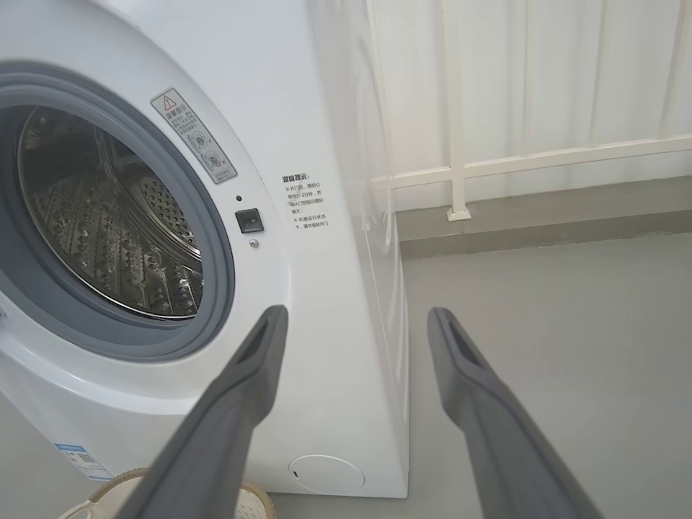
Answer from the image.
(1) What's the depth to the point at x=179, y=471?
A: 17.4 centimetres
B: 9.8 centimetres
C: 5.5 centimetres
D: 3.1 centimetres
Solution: C
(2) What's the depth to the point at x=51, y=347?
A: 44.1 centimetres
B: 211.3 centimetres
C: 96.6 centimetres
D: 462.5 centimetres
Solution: A
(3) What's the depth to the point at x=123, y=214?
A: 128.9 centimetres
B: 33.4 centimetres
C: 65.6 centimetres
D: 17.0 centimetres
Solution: C
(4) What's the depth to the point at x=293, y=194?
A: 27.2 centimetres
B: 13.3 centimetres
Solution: A
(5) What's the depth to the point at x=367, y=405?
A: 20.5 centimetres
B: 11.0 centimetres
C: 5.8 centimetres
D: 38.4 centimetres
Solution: D
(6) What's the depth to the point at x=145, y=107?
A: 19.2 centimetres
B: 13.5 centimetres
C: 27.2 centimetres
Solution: C
